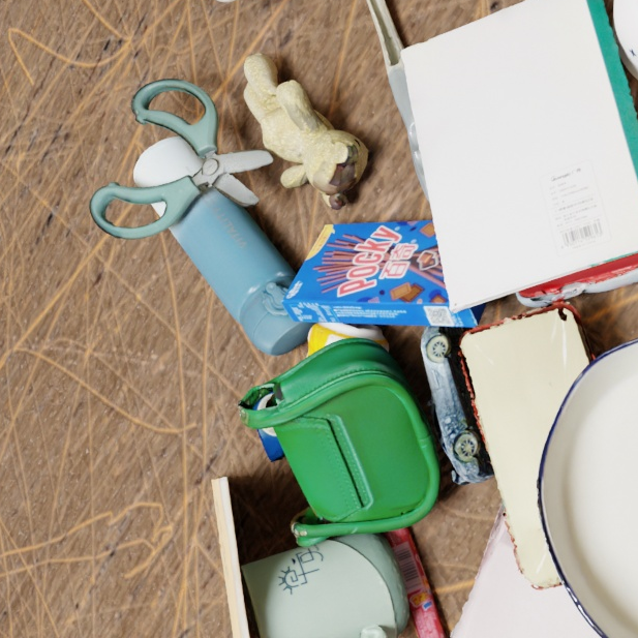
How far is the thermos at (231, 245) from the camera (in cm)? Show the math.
Edge pixels: (154, 143), (300, 344)
True size across the view ≈ 20.8 cm
Apparent size = √((300 - 154)² + (344 - 143)²) = 248 px
Focal length ≈ 950 px
Distance = focal length · true size / apparent size = 950 · 20.8 / 248 = 79.7 cm
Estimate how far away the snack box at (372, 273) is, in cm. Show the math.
Edge pixels: (283, 302), (484, 307)
True size across the view ≈ 14.7 cm
Apparent size = √((484 - 283)² + (307 - 302)²) = 201 px
Distance = focal length · true size / apparent size = 950 · 14.7 / 201 = 69.5 cm
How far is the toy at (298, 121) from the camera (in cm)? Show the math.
Edge pixels: (243, 64), (362, 176)
True size across the view ≈ 13.3 cm
Apparent size = √((362 - 243)² + (176 - 64)²) = 163 px
Distance = focal length · true size / apparent size = 950 · 13.3 / 163 = 77.5 cm
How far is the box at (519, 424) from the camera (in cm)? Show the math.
Edge pixels: (487, 325), (558, 585)
True size across the view ≈ 17.2 cm
Apparent size = √((558 - 487)² + (585 - 325)²) = 270 px
Distance = focal length · true size / apparent size = 950 · 17.2 / 270 = 60.5 cm
